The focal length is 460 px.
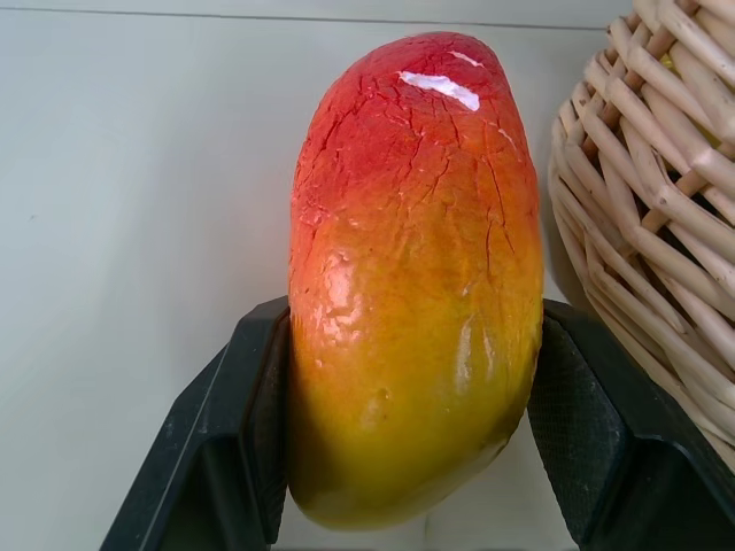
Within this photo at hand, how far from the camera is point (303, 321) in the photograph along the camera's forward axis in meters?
0.07

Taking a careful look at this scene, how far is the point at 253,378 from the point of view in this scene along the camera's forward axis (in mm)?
64

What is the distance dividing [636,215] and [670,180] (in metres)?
0.01

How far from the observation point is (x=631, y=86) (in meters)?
0.11

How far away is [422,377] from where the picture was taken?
0.211ft

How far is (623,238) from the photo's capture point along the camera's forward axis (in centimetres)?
11.0

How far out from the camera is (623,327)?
0.12 metres

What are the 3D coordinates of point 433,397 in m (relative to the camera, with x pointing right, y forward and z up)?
(0.009, 0.064, -0.017)

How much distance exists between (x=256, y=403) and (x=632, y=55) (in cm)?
11.1

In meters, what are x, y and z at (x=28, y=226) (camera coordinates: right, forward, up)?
(-0.089, 0.118, 0.013)

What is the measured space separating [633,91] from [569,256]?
51mm

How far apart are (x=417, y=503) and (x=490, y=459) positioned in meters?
0.01

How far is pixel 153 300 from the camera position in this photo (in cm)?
11.2

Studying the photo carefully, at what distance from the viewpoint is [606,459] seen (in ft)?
0.20

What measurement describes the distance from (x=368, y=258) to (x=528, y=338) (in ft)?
0.09

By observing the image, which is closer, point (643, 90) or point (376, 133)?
point (376, 133)

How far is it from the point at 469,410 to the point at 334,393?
0.02 meters

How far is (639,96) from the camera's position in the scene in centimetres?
10.7

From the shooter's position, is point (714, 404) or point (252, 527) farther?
point (714, 404)

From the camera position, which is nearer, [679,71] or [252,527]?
[252,527]

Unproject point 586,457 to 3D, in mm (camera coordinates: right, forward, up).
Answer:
(32, 66, -27)
